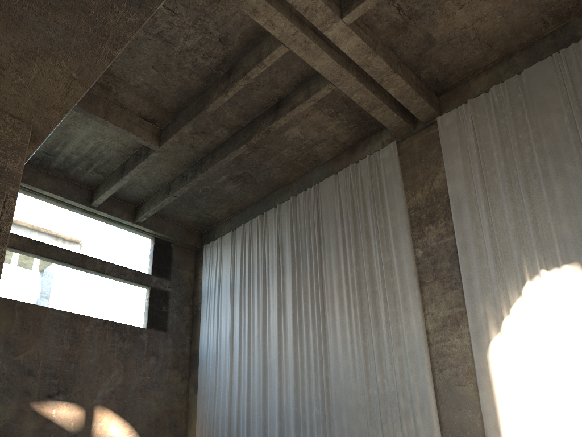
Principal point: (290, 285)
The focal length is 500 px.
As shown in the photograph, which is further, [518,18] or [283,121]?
[283,121]

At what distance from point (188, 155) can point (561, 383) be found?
1024 centimetres

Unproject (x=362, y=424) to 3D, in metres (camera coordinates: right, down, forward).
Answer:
(1.52, 2.94, 10.65)

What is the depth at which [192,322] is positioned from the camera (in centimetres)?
1653

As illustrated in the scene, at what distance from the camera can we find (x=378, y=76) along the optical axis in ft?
33.7

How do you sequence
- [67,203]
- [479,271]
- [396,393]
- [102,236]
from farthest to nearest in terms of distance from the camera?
[102,236]
[67,203]
[396,393]
[479,271]

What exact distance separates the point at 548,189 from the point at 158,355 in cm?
1138

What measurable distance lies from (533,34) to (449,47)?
1646mm

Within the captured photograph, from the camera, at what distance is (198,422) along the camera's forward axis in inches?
579

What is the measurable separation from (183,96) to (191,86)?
369mm

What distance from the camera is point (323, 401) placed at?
11.5 meters

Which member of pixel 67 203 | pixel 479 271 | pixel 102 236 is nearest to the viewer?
pixel 479 271

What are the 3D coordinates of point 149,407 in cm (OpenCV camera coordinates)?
(-413, 354, 1456)

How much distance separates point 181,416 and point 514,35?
1305cm

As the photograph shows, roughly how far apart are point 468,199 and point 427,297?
2158 millimetres

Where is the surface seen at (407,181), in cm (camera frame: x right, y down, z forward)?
(272, -243, 1164)

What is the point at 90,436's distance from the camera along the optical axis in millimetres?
13117

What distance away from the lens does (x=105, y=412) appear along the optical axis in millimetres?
13587

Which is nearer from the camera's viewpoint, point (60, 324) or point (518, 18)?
point (518, 18)

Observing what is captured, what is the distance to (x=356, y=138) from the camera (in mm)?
12952

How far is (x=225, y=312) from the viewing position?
594 inches

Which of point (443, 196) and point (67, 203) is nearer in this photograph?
point (443, 196)

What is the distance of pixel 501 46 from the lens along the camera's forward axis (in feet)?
33.9
